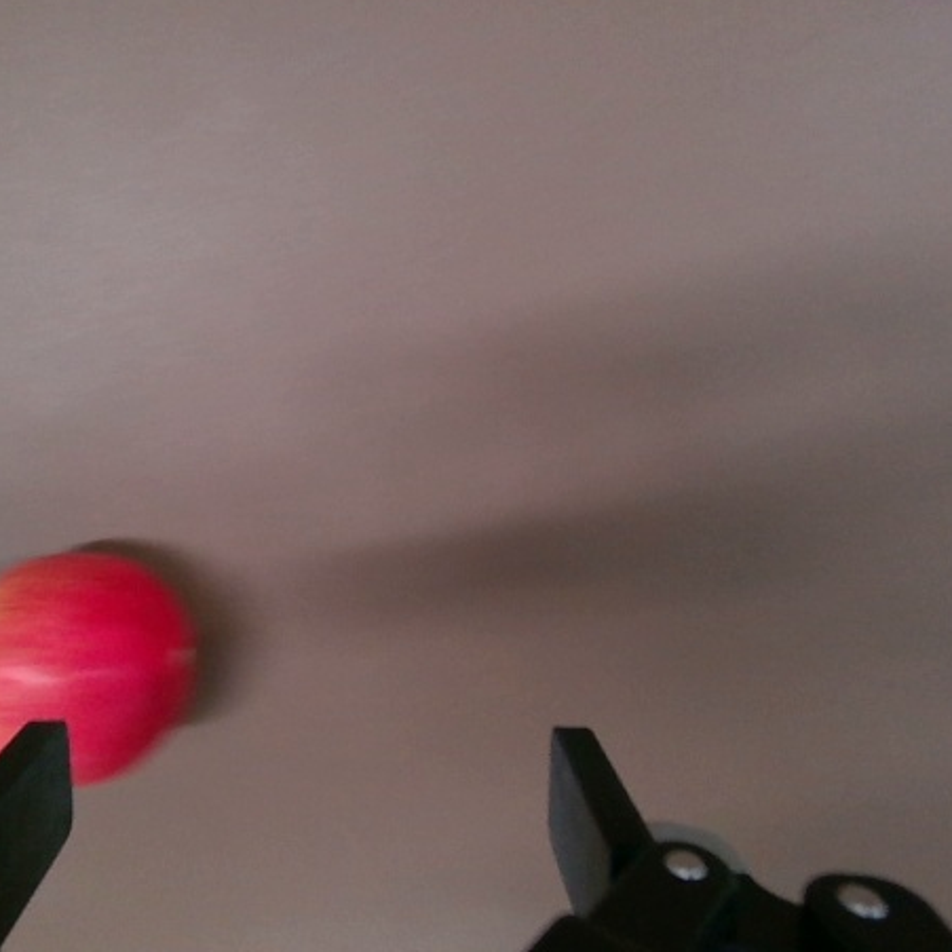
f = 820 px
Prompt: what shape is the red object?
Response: round, like a ball

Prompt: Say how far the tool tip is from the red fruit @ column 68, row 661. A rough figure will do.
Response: 12 centimeters

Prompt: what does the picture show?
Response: a round red thing that looks like an apple sits at the left on a plain greyish-brown surface, with black gripper fingers along the bottom edge.

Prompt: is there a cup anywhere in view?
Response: no, there's no cup

